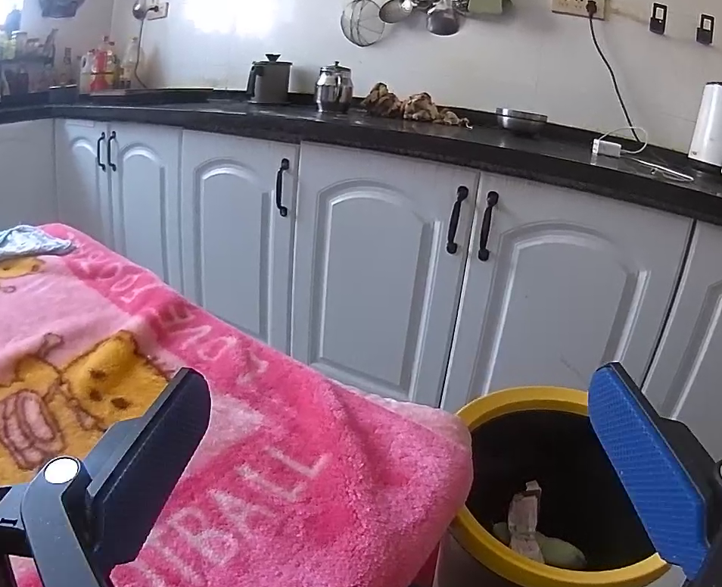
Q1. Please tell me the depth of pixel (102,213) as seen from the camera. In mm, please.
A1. about 1433 mm

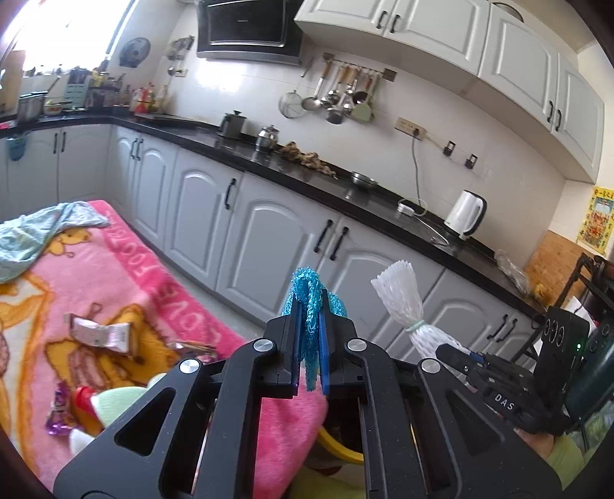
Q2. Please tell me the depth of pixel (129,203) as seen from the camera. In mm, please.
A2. about 1162 mm

